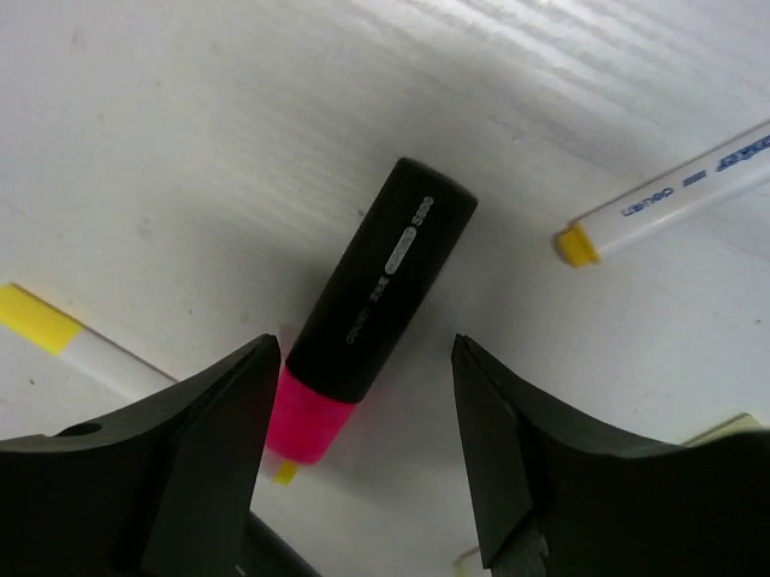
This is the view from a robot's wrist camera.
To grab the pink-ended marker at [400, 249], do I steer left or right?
Right
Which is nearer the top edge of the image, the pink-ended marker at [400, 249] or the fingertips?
The pink-ended marker at [400, 249]
